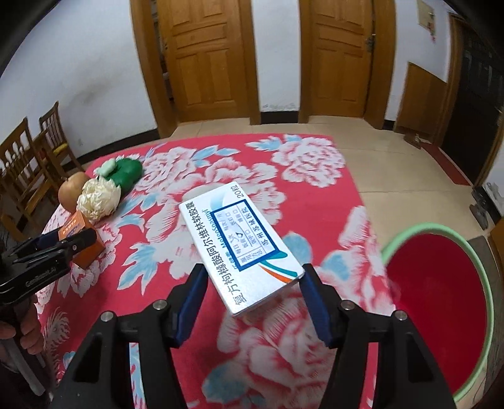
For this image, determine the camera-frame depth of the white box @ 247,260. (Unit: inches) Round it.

4 in from the camera.

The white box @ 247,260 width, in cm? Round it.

5 cm, roughly.

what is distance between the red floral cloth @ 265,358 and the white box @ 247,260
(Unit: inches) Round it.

That's roughly 3 in.

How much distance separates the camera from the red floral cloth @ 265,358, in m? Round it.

The red floral cloth @ 265,358 sits about 0.11 m away.

